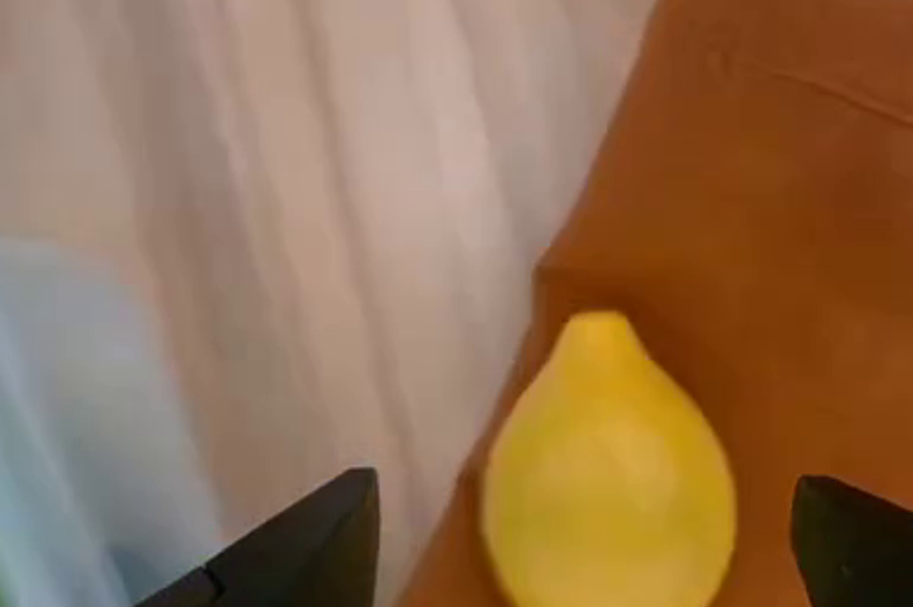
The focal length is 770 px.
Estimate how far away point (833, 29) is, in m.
0.10
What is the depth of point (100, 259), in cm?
17.8
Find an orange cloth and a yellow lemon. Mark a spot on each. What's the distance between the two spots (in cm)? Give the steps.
Orange cloth: pixel (845, 205), depth ≈ 11.5 cm
Yellow lemon: pixel (608, 501), depth ≈ 12.5 cm
Offset across the image ≈ 5.7 cm
Depth offset = 12.5 − 11.5 = 1.0 cm
Distance = √(offset across the image² + depth offset²) = √(5.7² + 1.0²) = 5.8 cm
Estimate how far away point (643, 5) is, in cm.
14.1
